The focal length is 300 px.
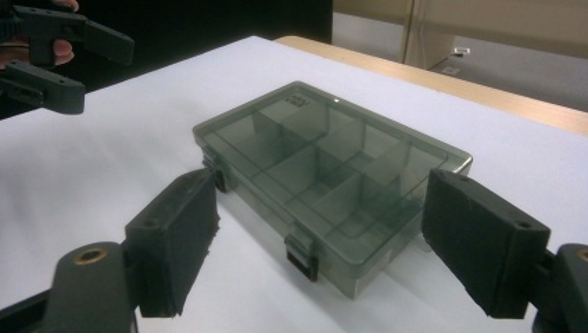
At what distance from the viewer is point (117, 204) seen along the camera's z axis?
0.275 m

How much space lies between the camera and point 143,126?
374mm

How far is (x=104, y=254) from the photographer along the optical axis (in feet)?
0.202

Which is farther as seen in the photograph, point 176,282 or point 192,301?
point 192,301

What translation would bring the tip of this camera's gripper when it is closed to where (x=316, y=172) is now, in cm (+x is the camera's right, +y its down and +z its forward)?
(1.2, -0.1, 15.5)

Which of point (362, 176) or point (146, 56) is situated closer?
point (362, 176)

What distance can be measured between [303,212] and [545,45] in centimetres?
158.4

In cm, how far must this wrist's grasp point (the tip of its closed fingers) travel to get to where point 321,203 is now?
8.9

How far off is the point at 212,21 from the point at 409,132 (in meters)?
0.991

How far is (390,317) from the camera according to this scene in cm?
18.4

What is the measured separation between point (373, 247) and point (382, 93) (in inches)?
10.75

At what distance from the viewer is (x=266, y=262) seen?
218 mm

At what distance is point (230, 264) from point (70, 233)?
5.79 inches

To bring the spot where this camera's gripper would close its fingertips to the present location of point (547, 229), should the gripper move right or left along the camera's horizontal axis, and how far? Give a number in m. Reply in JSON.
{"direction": "right", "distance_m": 0.045}

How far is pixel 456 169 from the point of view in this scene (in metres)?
0.211

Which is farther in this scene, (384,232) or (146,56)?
(146,56)

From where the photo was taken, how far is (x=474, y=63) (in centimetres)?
194.8

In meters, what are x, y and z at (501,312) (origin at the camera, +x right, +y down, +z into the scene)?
(0.049, 0.035, 0.071)

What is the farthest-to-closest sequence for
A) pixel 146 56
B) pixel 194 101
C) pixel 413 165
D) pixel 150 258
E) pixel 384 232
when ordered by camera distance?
1. pixel 146 56
2. pixel 194 101
3. pixel 413 165
4. pixel 384 232
5. pixel 150 258

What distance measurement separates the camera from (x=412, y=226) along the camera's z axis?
18.6 centimetres

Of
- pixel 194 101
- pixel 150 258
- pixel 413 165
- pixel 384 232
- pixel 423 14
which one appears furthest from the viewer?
pixel 423 14

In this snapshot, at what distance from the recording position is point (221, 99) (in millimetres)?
414

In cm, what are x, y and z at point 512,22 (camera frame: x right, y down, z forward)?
(94.2, -61.8, 128.9)

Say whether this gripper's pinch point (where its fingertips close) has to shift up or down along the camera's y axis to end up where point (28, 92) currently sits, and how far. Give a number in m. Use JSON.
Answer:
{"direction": "up", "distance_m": 0.053}

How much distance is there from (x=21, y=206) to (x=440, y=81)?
0.537 m

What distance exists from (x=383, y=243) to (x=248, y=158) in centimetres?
12.3

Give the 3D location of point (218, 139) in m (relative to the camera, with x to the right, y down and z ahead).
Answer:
(-0.067, -0.024, 0.269)
